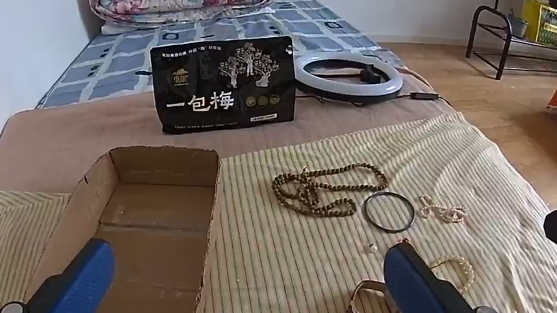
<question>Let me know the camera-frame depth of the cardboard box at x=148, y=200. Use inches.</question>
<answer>Estimated at 17 inches.</answer>
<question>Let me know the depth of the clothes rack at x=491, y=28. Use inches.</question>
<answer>Estimated at 59 inches.</answer>
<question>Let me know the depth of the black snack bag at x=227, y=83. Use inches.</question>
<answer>Estimated at 21 inches.</answer>
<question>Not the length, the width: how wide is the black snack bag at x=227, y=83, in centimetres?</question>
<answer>I'd estimate 15 centimetres.</answer>
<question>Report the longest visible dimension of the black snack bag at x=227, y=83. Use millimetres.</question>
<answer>I'd guess 234 millimetres.</answer>
